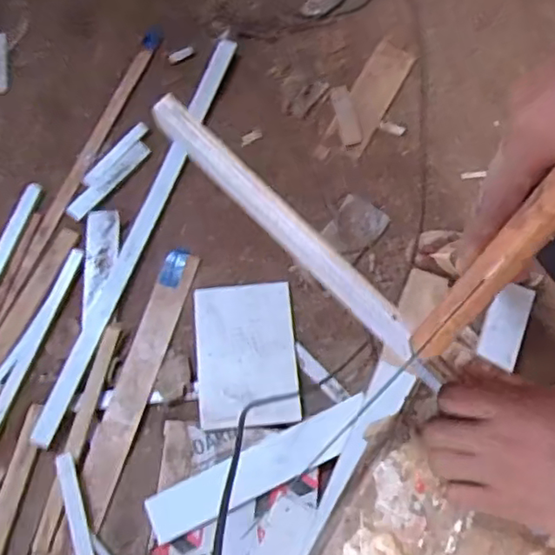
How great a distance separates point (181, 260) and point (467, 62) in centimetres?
86.4

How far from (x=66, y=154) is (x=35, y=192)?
0.23 m

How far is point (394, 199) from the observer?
135.5 centimetres

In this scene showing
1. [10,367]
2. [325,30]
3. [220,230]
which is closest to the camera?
[10,367]

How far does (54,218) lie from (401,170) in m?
0.80

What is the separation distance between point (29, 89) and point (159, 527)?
107.2 cm

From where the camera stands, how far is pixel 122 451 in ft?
3.82

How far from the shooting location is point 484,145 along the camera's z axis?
4.596 ft

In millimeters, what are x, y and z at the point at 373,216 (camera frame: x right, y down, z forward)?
(218, -139, 1337)

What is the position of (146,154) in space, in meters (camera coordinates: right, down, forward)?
(-0.300, -0.282, 1.349)

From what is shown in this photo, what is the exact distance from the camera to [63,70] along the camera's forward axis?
1498 mm

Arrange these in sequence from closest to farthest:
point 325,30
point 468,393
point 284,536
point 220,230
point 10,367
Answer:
point 468,393 → point 284,536 → point 10,367 → point 220,230 → point 325,30

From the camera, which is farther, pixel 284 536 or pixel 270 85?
pixel 270 85

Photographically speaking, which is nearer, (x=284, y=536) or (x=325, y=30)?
(x=284, y=536)

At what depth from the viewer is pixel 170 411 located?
46.68 inches

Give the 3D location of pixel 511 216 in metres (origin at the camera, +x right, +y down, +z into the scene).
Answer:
(0.113, -0.030, 0.284)

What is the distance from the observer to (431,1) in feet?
5.01

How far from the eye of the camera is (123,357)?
1.23m

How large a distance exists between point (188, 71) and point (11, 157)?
47.5 cm

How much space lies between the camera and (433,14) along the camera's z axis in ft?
4.95

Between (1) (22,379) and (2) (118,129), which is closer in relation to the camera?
(1) (22,379)

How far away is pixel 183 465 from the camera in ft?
3.76

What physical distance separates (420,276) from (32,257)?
0.85 m
